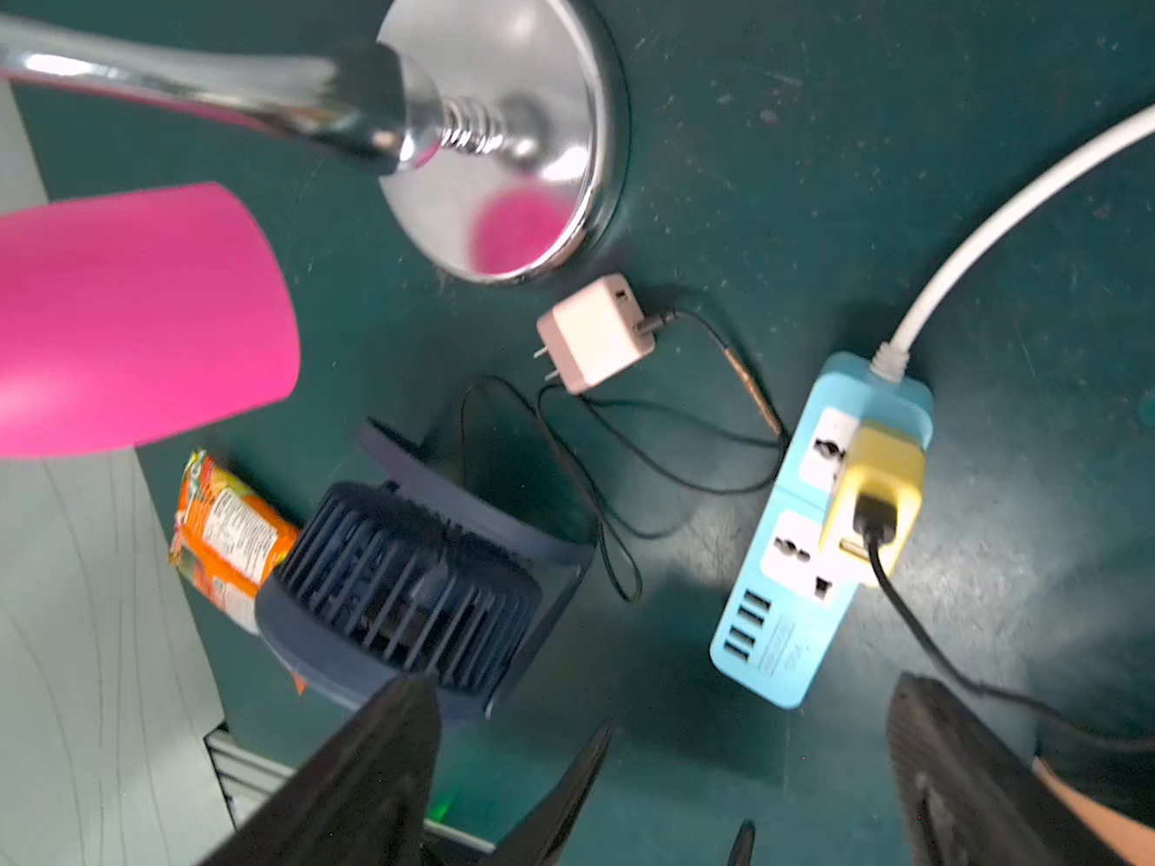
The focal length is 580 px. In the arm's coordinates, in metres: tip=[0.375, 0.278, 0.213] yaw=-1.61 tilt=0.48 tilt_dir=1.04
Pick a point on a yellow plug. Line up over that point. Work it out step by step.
Yellow plug: pixel (883, 472)
Where the gripper would land: (810, 424)
Gap right in the image ≈ 0.030 m
Gap up in the image ≈ -0.001 m
Image right, in the arm's axes = (cos(yaw), sin(yaw)) = (cos(-1.61), sin(-1.61)) = (-0.039, -0.999)
Image up, in the arm's axes = (-sin(yaw), cos(yaw)) = (0.999, -0.039)
Move = gap right * image right + gap up * image up = 0.030 * (-0.039, -0.999) + (-0.001) * (0.999, -0.039) = (-0.002, -0.030) m
Goal = tip + move = (0.375, 0.278) + (-0.002, -0.030) = (0.373, 0.248) m
Distance to move = sqrt((-0.002)^2 + (-0.030)^2) = 0.030 m
Lined up to begin with (within 0.02 m)? 0.030 >= 0.02, so no
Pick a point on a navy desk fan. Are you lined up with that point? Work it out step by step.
Navy desk fan: pixel (403, 587)
Where the gripper would land: (810, 424)
Gap right in the image ≈ -0.171 m
Gap up in the image ≈ -0.081 m
Image right, in the arm's axes = (cos(yaw), sin(yaw)) = (cos(-1.61), sin(-1.61)) = (-0.039, -0.999)
Image up, in the arm's axes = (-sin(yaw), cos(yaw)) = (0.999, -0.039)
Move = gap right * image right + gap up * image up = -0.171 * (-0.039, -0.999) + (-0.081) * (0.999, -0.039) = (-0.074, 0.174) m
Goal = tip + move = (0.375, 0.278) + (-0.074, 0.174) = (0.301, 0.452) m
Distance to move = sqrt((-0.074)^2 + 0.174^2) = 0.189 m
Lined up (within 0.02 m)? 0.189 >= 0.02, so no
